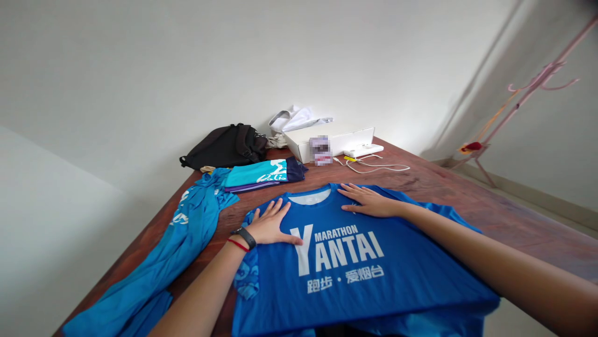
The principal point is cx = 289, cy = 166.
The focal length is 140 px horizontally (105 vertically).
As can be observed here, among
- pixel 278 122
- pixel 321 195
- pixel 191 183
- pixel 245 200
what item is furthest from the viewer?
pixel 278 122

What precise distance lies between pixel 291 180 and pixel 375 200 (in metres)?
0.273

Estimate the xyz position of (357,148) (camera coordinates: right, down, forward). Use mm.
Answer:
(290, -102, 618)

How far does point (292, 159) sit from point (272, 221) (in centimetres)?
36.6

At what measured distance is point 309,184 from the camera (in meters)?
0.505

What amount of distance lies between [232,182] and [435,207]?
59.3 centimetres

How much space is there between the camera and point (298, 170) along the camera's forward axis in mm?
572

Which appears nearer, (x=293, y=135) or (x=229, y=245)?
(x=229, y=245)

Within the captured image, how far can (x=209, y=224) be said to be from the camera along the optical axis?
16.28 inches

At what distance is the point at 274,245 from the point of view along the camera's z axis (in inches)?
13.35

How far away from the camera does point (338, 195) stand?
438 mm

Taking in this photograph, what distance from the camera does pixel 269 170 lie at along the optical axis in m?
0.563

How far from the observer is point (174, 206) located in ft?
1.762

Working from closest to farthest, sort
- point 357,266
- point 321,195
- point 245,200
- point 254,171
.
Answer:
1. point 357,266
2. point 321,195
3. point 245,200
4. point 254,171

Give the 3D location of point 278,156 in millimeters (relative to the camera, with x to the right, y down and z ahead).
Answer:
(-59, -73, 795)

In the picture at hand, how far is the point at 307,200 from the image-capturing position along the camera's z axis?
1.454ft

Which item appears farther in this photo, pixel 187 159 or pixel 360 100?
pixel 360 100

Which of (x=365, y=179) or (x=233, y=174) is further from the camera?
(x=233, y=174)

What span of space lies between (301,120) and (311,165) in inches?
15.96

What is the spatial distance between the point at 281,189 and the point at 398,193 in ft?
1.136

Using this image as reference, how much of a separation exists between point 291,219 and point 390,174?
38.2 centimetres

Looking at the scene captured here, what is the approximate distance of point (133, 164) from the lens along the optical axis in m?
1.175

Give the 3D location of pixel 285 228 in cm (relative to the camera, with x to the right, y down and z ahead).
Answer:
(-1.0, 21.3, 37.7)
